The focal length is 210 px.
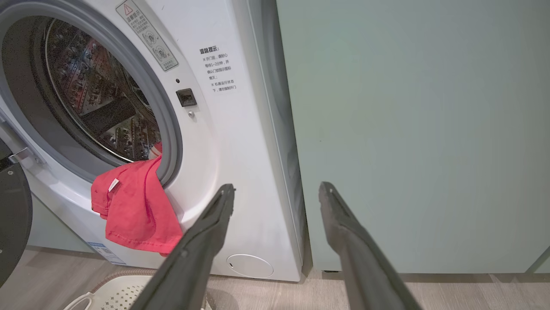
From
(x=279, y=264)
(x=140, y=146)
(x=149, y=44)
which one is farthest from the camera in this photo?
(x=140, y=146)

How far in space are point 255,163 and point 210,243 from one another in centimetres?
22.8

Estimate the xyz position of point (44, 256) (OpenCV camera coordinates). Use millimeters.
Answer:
(-927, 403, 786)

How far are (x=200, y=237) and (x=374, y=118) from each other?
235 mm

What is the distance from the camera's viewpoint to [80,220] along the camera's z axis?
1.646 feet

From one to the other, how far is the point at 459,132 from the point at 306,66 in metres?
0.196

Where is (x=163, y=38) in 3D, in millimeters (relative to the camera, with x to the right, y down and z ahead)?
(-128, -136, 237)

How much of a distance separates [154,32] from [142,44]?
0.081ft

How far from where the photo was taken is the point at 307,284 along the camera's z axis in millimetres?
514

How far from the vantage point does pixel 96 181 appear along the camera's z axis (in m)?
0.406

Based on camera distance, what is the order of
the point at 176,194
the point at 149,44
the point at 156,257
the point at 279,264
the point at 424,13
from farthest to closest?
the point at 156,257, the point at 279,264, the point at 176,194, the point at 149,44, the point at 424,13

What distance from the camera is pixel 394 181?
291 millimetres

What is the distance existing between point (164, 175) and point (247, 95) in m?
0.237

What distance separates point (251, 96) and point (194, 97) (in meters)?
0.085

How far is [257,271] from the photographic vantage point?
495 mm

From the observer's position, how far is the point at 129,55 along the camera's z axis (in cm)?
25.4

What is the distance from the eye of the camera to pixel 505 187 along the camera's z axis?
0.272m

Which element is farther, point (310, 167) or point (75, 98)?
point (75, 98)

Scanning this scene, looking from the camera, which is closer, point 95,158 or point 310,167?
point 310,167

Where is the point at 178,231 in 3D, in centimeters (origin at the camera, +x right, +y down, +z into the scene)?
(-18.8, 14.8, 40.9)

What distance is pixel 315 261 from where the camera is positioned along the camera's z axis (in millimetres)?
432

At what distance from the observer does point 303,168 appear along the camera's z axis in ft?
0.986

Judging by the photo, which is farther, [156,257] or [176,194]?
[156,257]
